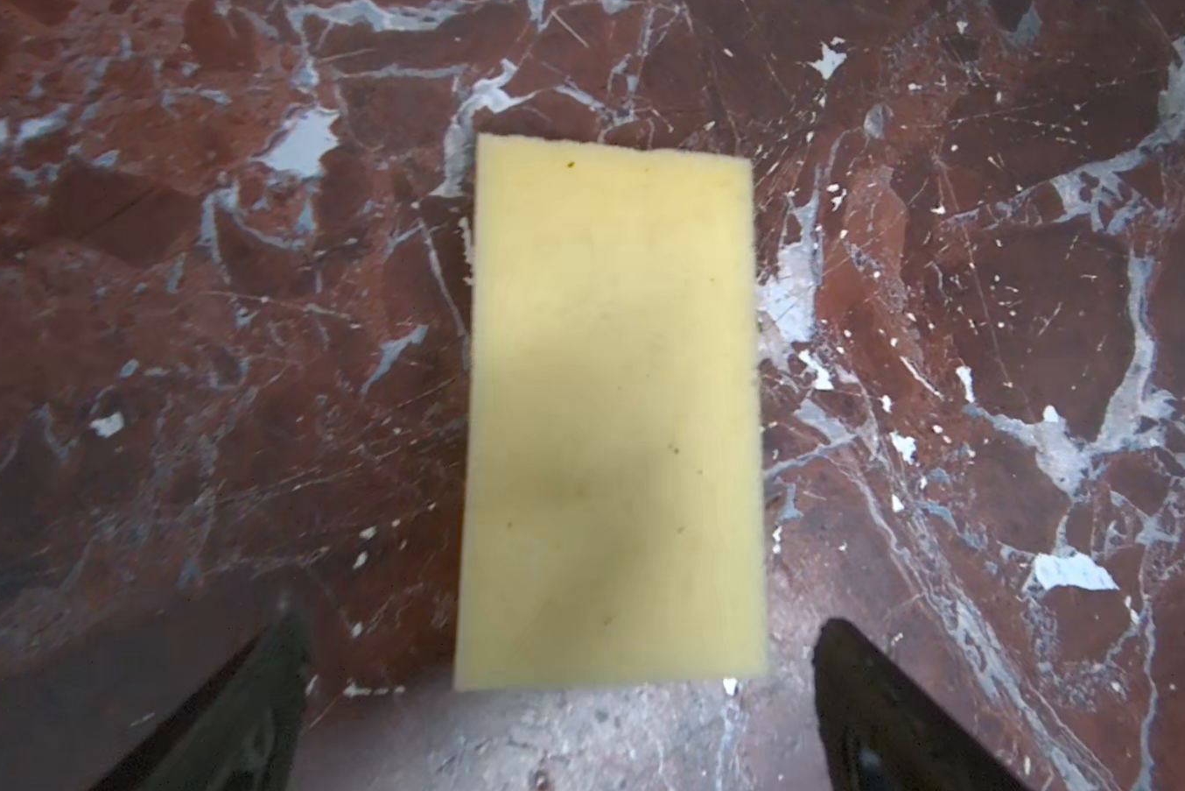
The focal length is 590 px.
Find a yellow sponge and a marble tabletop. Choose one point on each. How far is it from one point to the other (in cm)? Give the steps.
Yellow sponge: pixel (613, 414), depth ≈ 13.9 cm
Marble tabletop: pixel (86, 252), depth ≈ 14.3 cm
Difference in the image plane ≈ 13.2 cm
Depth difference = 14.3 - 13.9 = 0.4 cm
Total distance = √(difference in the image plane² + depth difference²) = √(13.2² + 0.4²) = 13.2 cm
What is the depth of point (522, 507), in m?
0.13
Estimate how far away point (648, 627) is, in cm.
13.1
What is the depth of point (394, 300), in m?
0.15
